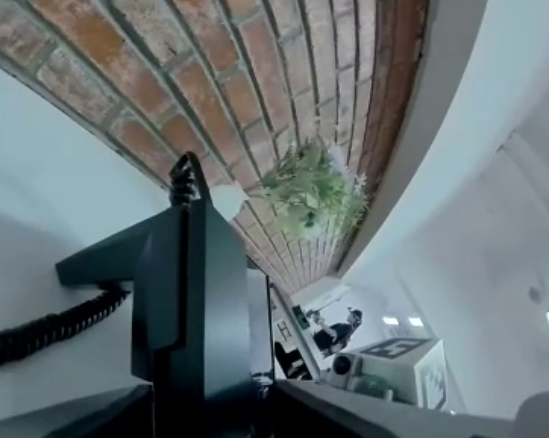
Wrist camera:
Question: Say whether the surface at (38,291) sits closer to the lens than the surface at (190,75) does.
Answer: Yes.

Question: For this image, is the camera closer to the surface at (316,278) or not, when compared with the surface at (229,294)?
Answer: No.

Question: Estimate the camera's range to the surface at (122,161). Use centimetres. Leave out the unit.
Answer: 31.0

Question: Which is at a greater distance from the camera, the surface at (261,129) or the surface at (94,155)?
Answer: surface at (261,129)

